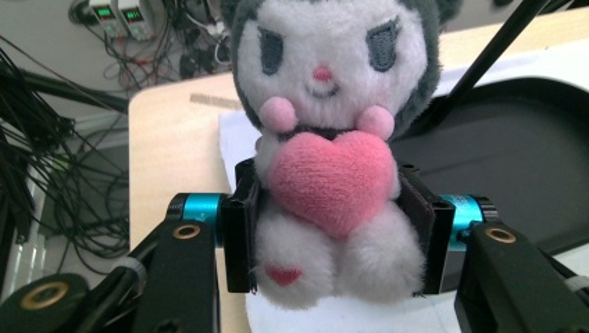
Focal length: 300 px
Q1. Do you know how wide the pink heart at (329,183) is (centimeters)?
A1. ~2.3 cm

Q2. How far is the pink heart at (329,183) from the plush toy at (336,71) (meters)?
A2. ~0.025 m

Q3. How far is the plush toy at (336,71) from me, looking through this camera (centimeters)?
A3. ~6.5 cm

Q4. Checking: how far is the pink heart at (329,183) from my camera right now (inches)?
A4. ~2.3 in

